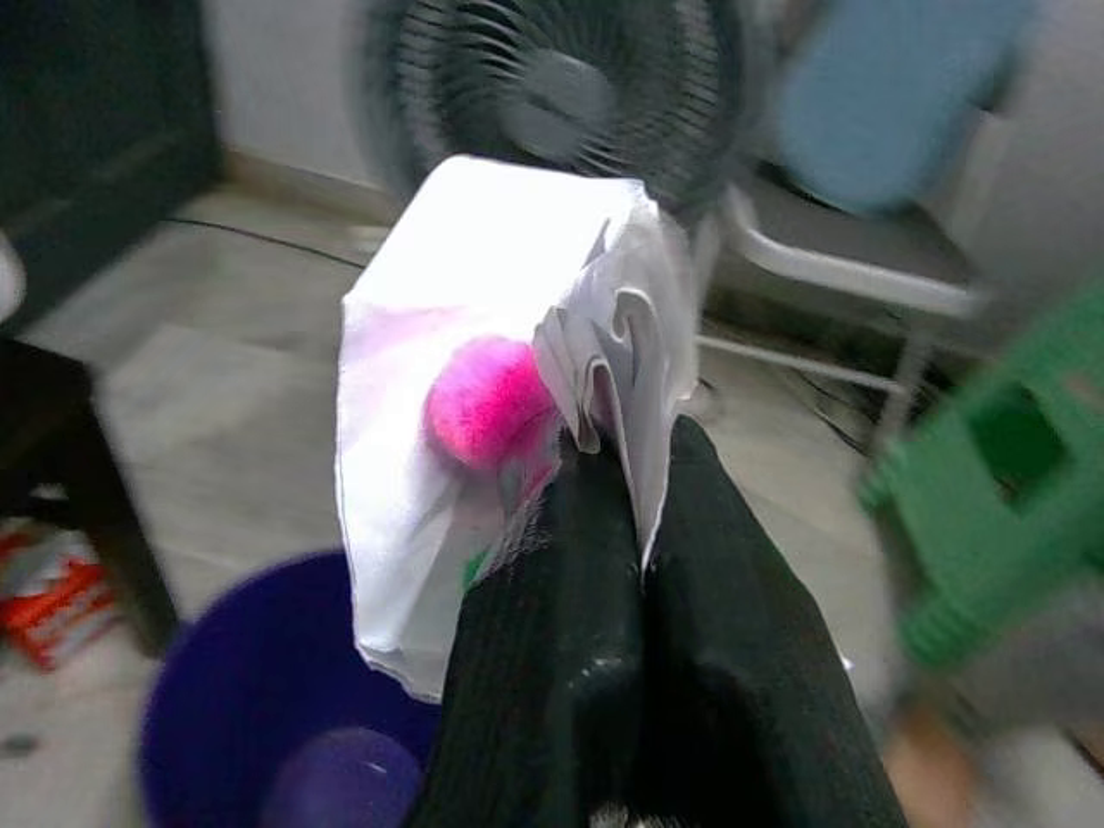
As far as I can tell, the pink pompom is 11 centimeters from the camera.
To grasp the pink pompom, the gripper must open about 2 centimeters.
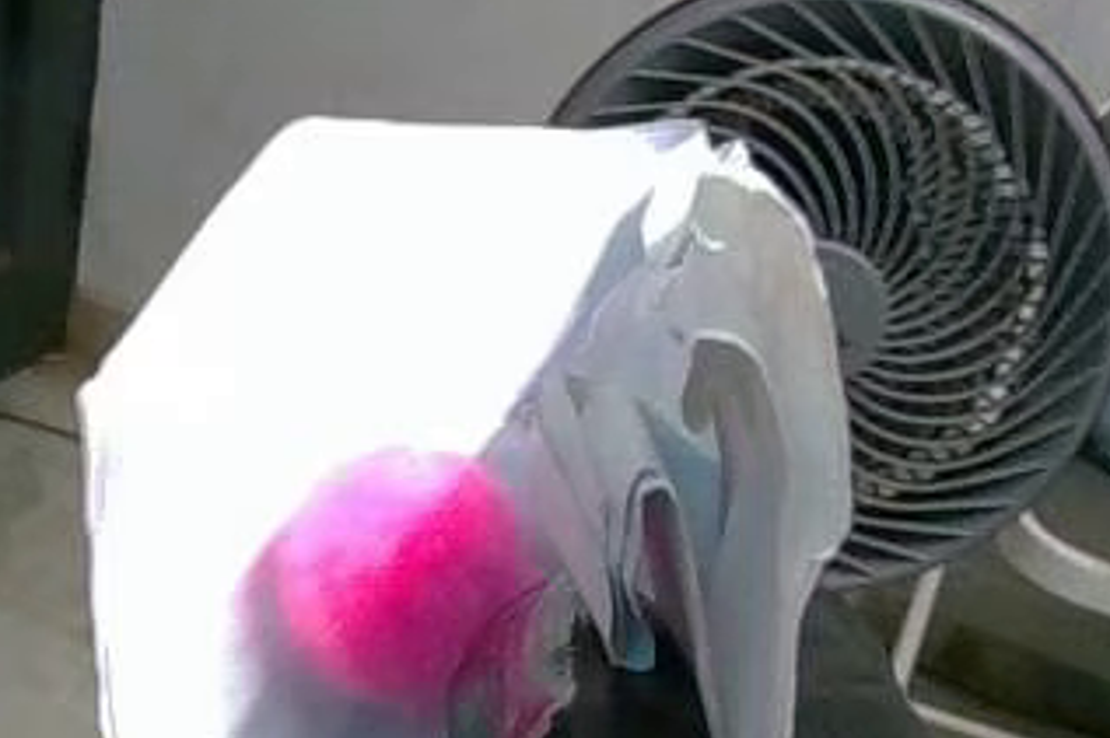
As far as I can tell, the pink pompom is 11 centimeters from the camera.
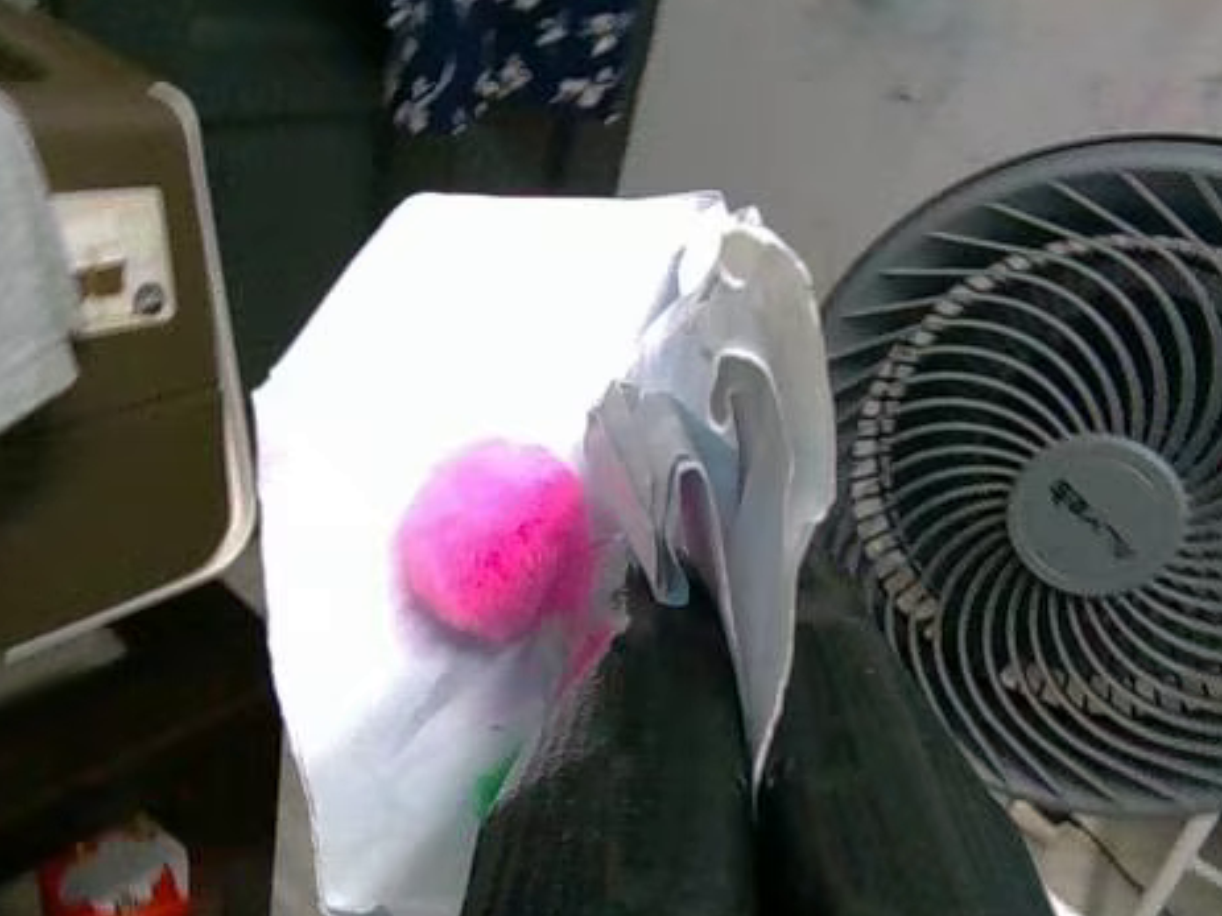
As far as I can tell, the pink pompom is 11 centimeters from the camera.
